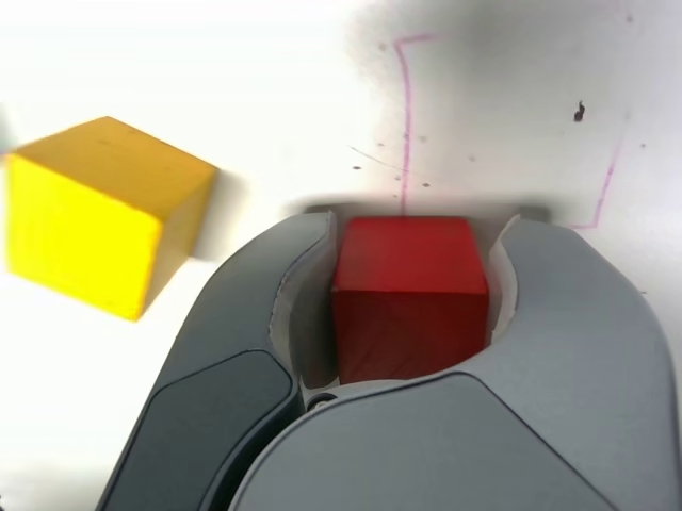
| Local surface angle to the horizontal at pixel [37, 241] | 2° |
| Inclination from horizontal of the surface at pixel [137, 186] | 89° |
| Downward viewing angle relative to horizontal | 58° |
